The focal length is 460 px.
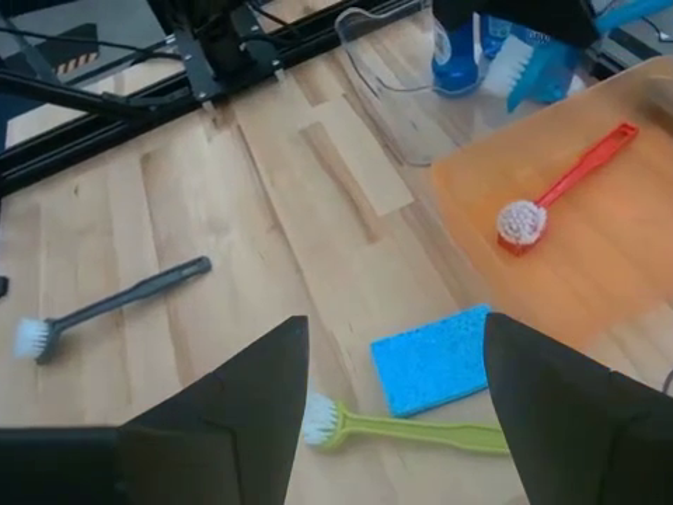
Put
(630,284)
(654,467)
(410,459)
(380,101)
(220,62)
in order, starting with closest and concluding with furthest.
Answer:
(654,467) → (410,459) → (630,284) → (380,101) → (220,62)

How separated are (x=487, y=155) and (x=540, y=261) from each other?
0.355ft

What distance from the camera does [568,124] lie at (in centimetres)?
42.4

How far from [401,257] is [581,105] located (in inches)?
8.59

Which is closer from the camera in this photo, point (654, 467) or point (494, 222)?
point (654, 467)

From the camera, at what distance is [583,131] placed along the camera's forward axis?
436mm

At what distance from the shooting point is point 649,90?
421 millimetres

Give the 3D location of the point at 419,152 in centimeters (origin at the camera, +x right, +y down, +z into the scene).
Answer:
(9.2, -11.0, 49.6)

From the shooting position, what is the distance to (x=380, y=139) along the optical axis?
1.712 ft

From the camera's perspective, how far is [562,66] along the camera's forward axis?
17.99 inches

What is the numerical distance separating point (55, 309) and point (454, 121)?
1.584 feet

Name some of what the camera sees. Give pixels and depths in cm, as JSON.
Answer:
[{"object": "red brush", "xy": [560, 184], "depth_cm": 40.7}, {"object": "yellow-green brush", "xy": [410, 427], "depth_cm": 32.7}]

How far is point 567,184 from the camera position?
0.41 meters

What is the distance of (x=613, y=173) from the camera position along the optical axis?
42.3 centimetres

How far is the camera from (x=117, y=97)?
613mm

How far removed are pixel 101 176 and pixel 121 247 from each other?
140 millimetres

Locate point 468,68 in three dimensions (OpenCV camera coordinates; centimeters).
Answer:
(15.0, -20.8, 50.8)

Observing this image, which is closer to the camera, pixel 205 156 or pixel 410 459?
pixel 410 459
